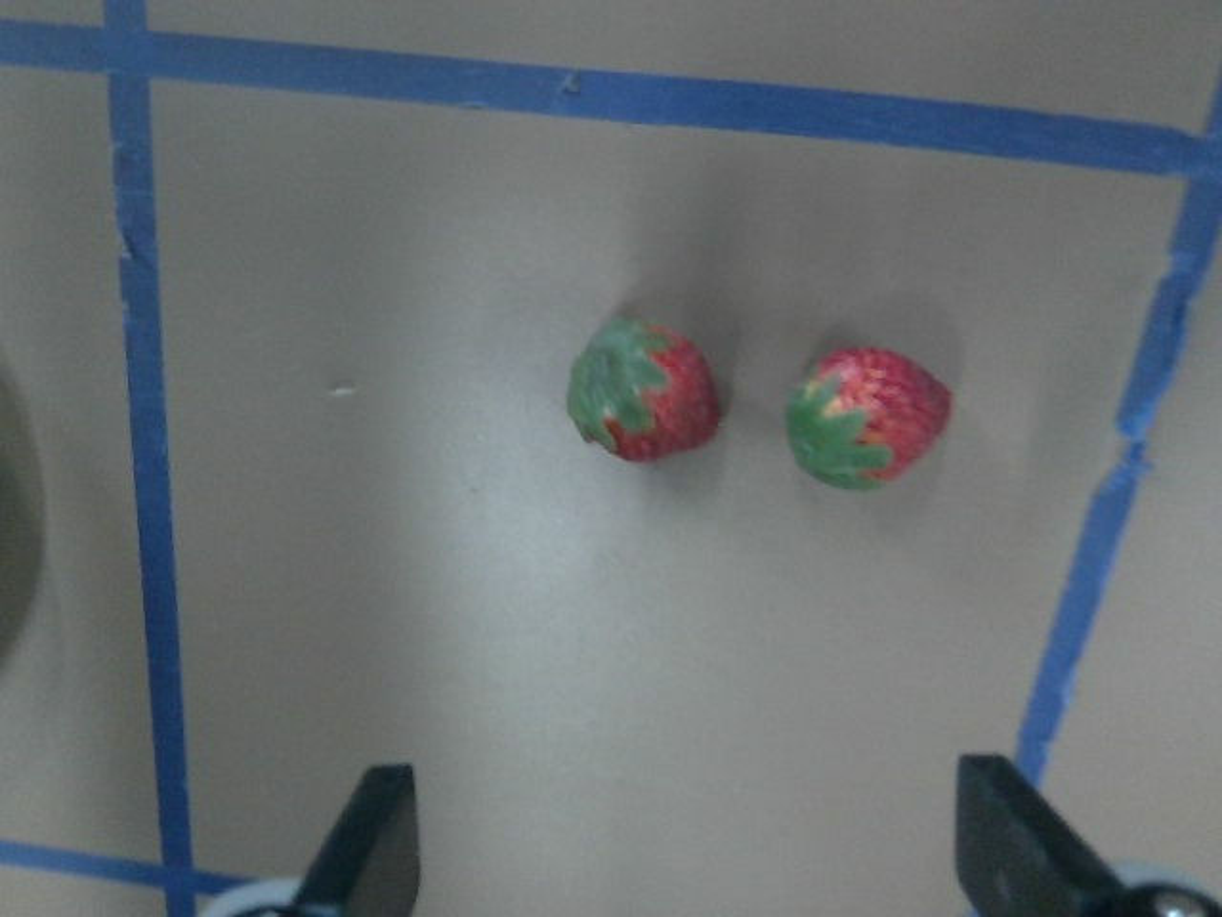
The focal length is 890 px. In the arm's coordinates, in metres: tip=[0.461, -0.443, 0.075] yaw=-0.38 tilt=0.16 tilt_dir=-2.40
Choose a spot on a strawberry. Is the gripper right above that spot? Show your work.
Strawberry: at (642, 396)
Going straight down, the gripper lands at: (682, 615)
Offset right in the image ~ -0.007 m
Offset up in the image ~ 0.064 m
Image right, in the arm's axes = (cos(yaw), sin(yaw)) = (cos(-0.38), sin(-0.38)) = (0.929, -0.371)
Image up, in the arm's axes = (-sin(yaw), cos(yaw)) = (0.371, 0.929)
Move = offset right * image right + offset up * image up = -0.007 * (0.929, -0.371) + 0.064 * (0.371, 0.929) = (0.017, 0.062) m
New position = tip + move = (0.461, -0.443) + (0.017, 0.062) = (0.478, -0.381) m
Distance to move = sqrt(0.017**2 + 0.062**2) = 0.064 m
Lined up (within 0.02 m)? 0.064 >= 0.02, so no
